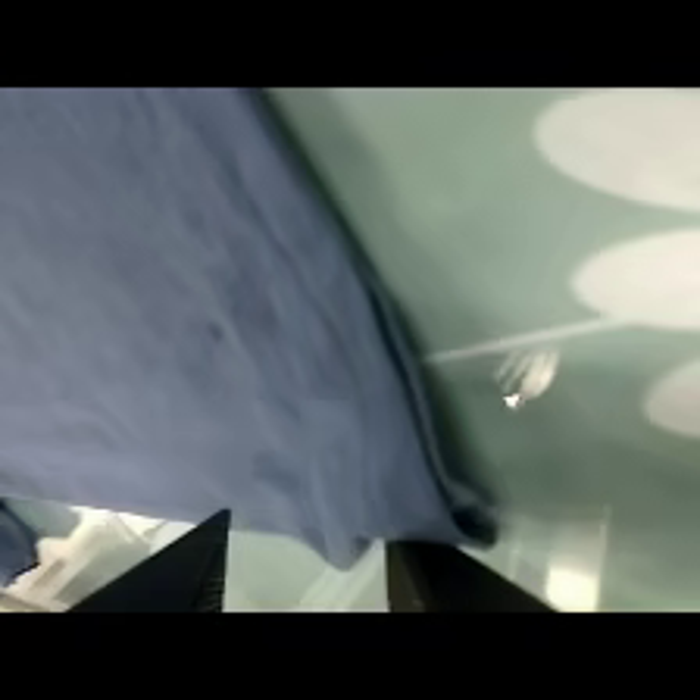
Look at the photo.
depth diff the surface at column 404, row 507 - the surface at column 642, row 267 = 8 cm
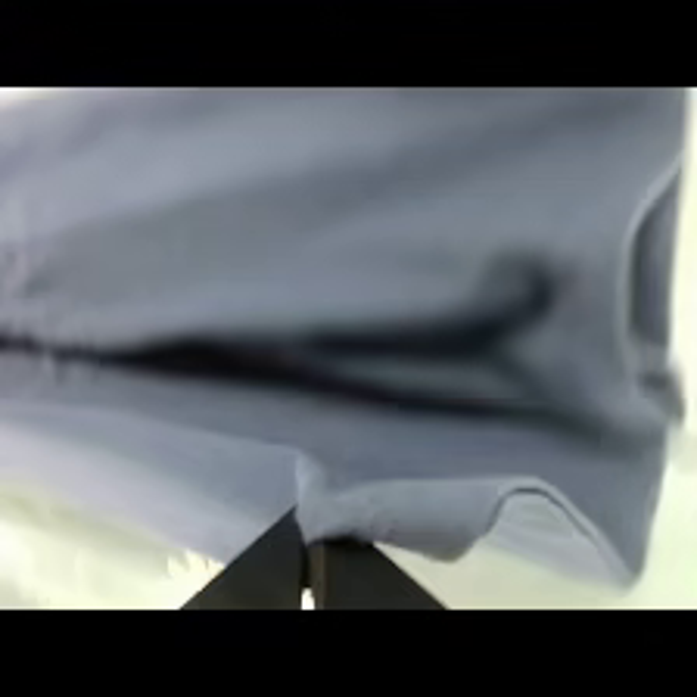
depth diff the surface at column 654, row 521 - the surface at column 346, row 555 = 9 cm
